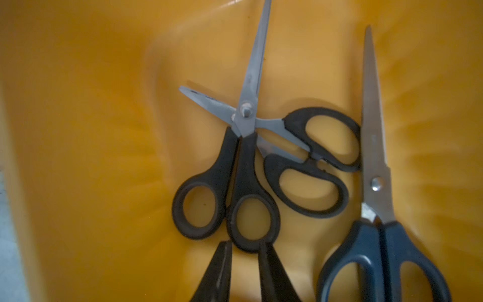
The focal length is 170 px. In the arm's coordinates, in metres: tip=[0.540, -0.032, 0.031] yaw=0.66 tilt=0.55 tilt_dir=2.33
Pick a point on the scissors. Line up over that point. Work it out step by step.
Scissors: pixel (379, 247)
Spot straight below the gripper: (245, 241)
Gap right in the picture ≈ 0.076 m
Gap up in the picture ≈ 0.000 m
Picture right, in the arm's axes = (cos(yaw), sin(yaw)) = (cos(0.66), sin(0.66)) = (0.790, 0.613)
Picture up, in the arm's axes = (-sin(yaw), cos(yaw)) = (-0.613, 0.790)
Move = gap right × picture right + gap up × picture up = 0.076 × (0.790, 0.613) + 0.000 × (-0.613, 0.790) = (0.060, 0.047) m
New position = tip + move = (0.540, -0.032) + (0.060, 0.047) = (0.600, 0.015) m
Length of the move = √(0.060² + 0.047²) = 0.076 m
Already lined up (within 0.02 m)? 0.076 ≥ 0.02, so no
